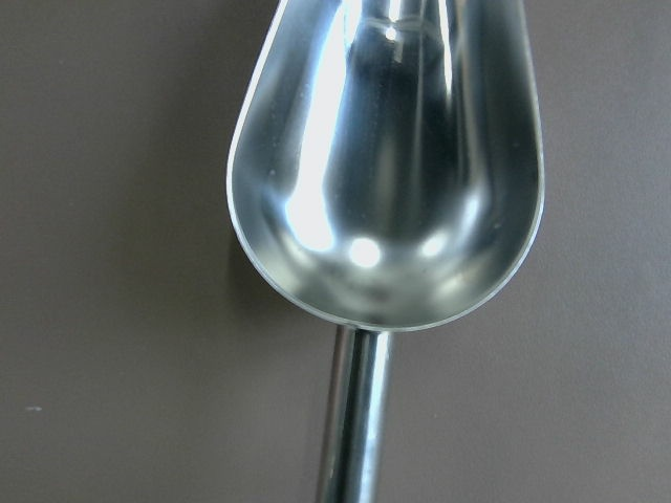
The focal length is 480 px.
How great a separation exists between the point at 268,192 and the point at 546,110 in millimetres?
118

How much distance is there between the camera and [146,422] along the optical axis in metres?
0.202

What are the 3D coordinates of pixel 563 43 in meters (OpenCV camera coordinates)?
(0.090, -0.082, 0.191)

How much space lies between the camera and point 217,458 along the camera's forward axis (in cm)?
20.1

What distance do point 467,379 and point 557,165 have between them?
0.093 meters

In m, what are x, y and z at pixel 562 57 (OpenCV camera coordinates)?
(0.089, -0.076, 0.191)

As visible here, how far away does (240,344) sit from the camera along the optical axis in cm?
19.9

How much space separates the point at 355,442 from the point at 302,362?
0.038 metres

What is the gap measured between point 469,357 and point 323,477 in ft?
0.249

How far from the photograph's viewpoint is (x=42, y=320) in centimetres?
20.2

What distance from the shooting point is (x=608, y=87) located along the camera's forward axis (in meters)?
0.191

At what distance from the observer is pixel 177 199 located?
0.199 meters

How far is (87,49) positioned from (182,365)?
13.5cm

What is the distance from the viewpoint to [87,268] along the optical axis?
201 mm

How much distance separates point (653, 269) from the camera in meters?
0.192

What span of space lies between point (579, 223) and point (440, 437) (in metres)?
0.102

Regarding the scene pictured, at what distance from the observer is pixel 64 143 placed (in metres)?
0.200

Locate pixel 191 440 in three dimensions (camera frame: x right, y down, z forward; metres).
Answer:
(-0.060, 0.079, 0.201)
